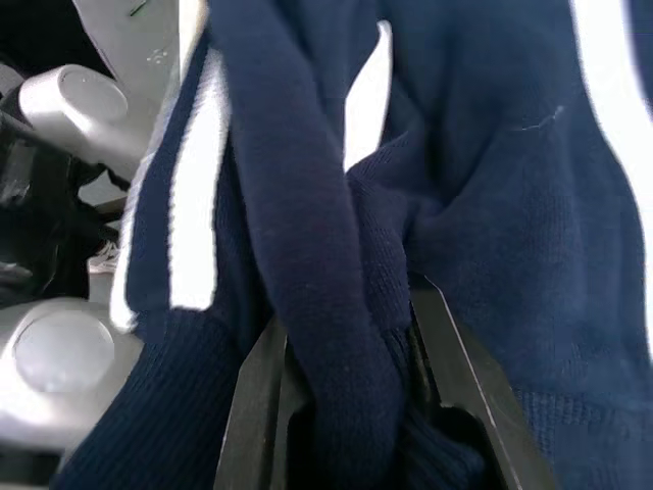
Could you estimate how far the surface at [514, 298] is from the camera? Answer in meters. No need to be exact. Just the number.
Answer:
0.08
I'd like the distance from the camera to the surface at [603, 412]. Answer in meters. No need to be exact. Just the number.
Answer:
0.08
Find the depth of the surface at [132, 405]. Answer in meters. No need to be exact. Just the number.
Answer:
0.07
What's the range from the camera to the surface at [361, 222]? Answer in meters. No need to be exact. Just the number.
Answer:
0.08
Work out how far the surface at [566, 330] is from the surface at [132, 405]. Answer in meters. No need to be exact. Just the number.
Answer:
0.09
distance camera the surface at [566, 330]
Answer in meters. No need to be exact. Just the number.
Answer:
0.08
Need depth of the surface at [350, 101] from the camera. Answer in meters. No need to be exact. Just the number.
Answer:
0.11
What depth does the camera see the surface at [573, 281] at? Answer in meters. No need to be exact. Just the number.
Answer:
0.09
